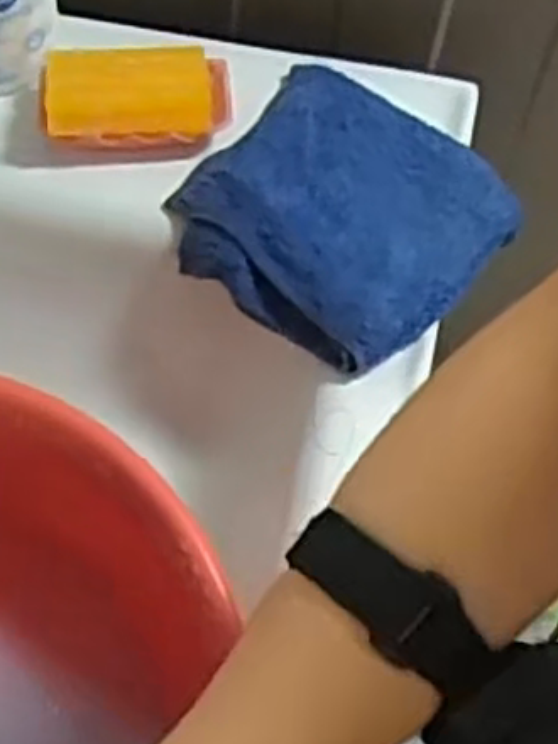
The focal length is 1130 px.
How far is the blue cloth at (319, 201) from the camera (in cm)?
72.0
